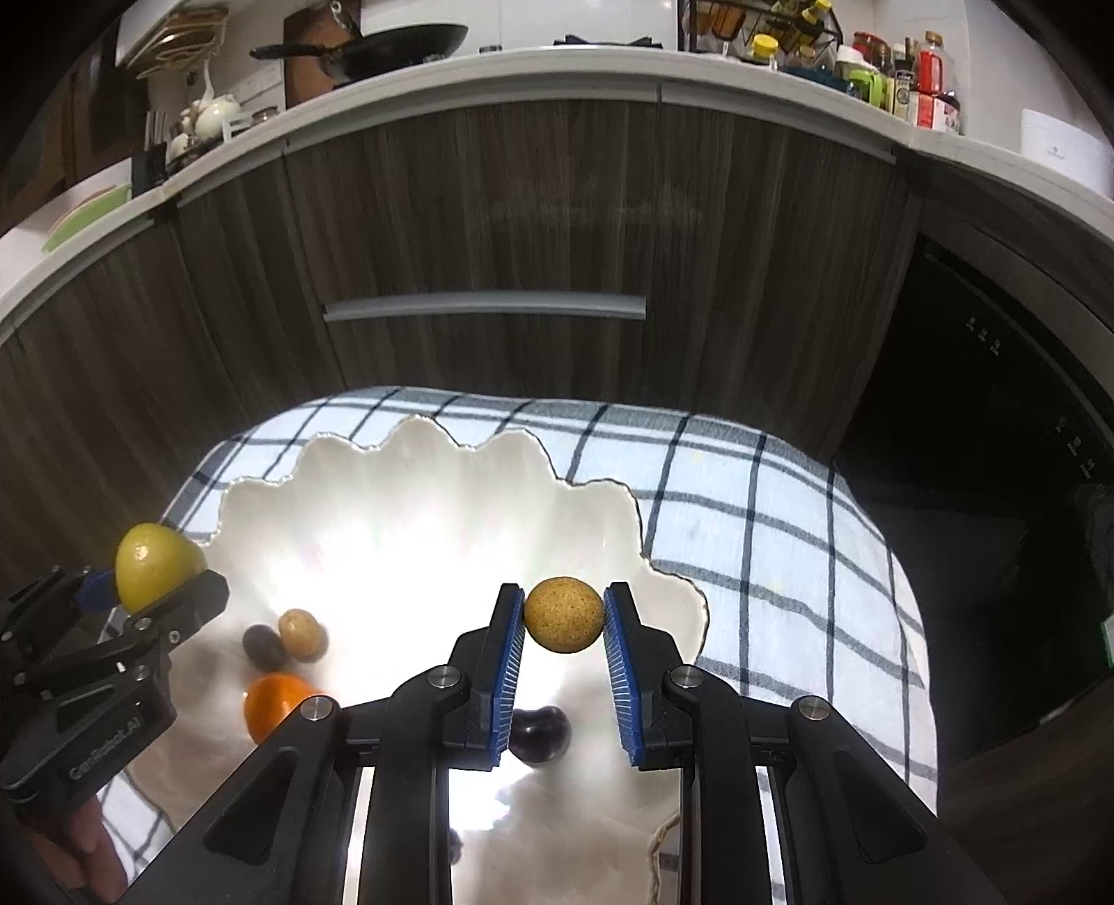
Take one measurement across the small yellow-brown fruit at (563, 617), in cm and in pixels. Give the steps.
Actual size ≈ 2.0 cm
Opposite edges: (563, 576), (563, 652)
Size in pixels = 652 − 576 = 76 px
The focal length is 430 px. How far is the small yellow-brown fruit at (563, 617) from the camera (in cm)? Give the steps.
Distance = focal length × actual size / size in pixels = 430 × 2.0 / 76 = 11.3 cm
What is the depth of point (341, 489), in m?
0.230
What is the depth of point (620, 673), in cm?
8.4
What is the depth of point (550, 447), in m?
0.308
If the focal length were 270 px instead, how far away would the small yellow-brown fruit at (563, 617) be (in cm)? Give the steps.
Distance = focal length × actual size / size in pixels = 270 × 2.0 / 76 = 7.1 cm
